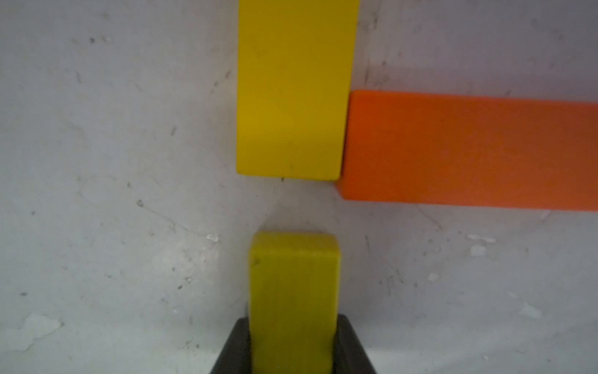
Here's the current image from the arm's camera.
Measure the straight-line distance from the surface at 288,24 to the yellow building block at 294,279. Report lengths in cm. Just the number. 6.6
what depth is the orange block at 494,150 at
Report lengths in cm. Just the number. 7.2
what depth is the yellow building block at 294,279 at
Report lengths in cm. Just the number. 7.7
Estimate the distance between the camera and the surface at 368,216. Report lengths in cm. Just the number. 9.0
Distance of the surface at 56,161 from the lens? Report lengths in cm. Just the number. 8.0
